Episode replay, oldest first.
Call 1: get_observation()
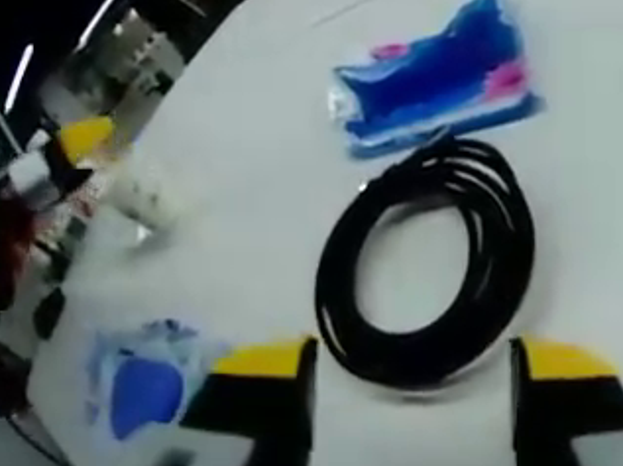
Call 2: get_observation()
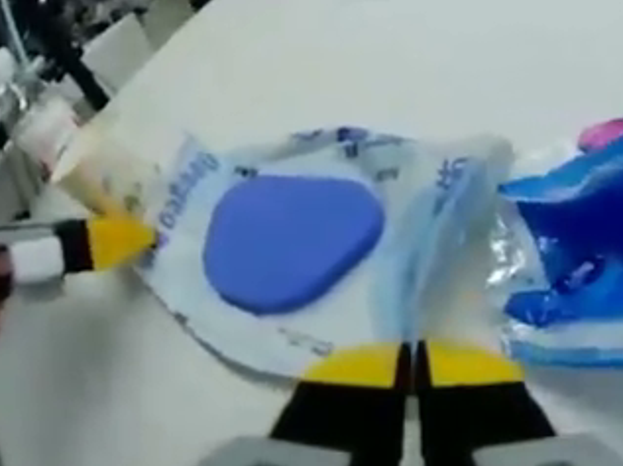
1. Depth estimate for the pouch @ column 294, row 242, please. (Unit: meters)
0.186 meters
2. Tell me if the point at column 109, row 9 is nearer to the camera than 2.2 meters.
no
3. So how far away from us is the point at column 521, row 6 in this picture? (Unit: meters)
0.222 meters
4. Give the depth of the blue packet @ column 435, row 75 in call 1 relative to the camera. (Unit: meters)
0.231 meters
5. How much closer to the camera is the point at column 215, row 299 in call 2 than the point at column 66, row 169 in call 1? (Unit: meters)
0.085 meters
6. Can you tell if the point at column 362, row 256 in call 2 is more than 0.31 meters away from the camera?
no
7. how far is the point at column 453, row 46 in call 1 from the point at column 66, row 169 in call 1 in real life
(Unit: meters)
0.301 meters
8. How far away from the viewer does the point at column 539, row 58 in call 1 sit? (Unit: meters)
0.200 meters
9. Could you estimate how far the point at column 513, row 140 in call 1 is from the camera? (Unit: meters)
0.185 meters
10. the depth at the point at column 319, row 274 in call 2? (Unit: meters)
0.166 meters
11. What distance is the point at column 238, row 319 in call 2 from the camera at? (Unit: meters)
0.188 meters
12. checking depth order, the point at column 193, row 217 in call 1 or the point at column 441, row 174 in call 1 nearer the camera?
the point at column 441, row 174 in call 1
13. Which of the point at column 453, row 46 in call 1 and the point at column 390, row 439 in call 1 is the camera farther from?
the point at column 453, row 46 in call 1
